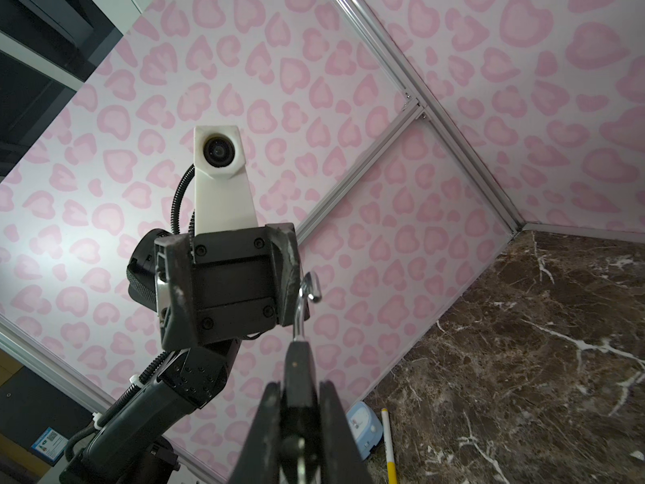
If I drew a straight line from the surface at x=4, y=251 to the black lock located at x=300, y=368, how long would it be? (Unit: meters) Just the number.
Answer: 0.840
Estimate the extra distance from the camera to the surface at x=284, y=199 compared with the black lock located at x=300, y=368. (Unit: meters) Just the number.
Answer: 0.569
How far does the surface at x=252, y=463 lie from the point of view of this shot? (Unit: meters) Just the number.
Answer: 0.059
Find out if the surface at x=502, y=325 is farther than 0.4 m from the camera
Answer: yes
Need depth of the surface at x=162, y=215 from the camera. (Unit: meters) Just the number.
Answer: 0.606
How far back from the lens is the surface at x=107, y=345? (Unit: meters) Just the number.
Answer: 0.613
Please estimate how far the surface at x=162, y=215 lies from the surface at x=284, y=199. (Unit: meters) Just the number.
Answer: 0.292
